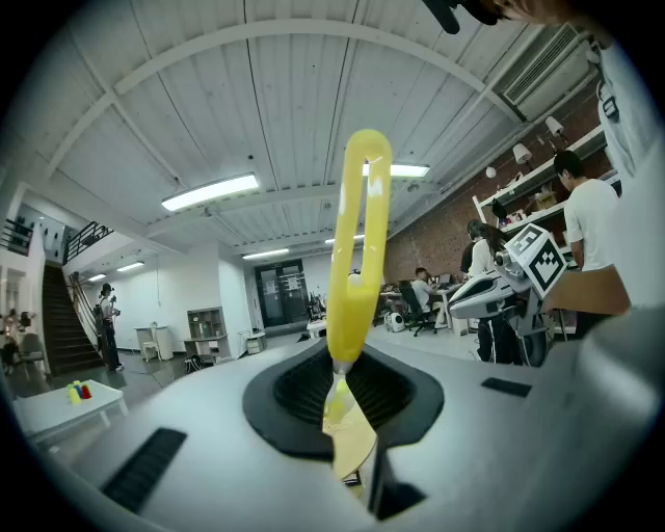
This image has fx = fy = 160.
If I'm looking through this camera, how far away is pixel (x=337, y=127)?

About 138.4 cm from the camera.

